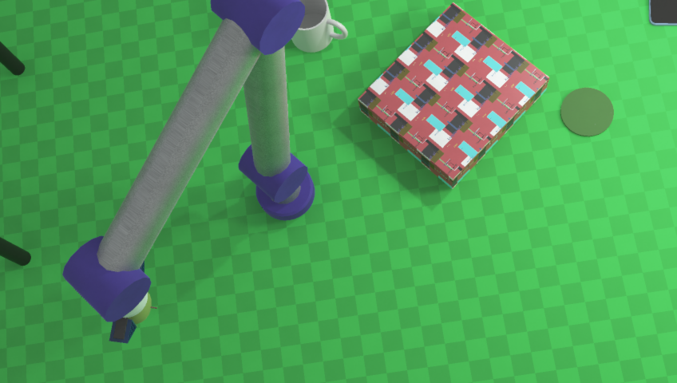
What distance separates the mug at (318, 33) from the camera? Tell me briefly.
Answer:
Somewhere near 1.67 m.
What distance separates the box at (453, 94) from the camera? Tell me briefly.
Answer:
Somewhere near 1.62 m.
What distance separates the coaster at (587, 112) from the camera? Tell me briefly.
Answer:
Somewhere near 1.64 m.
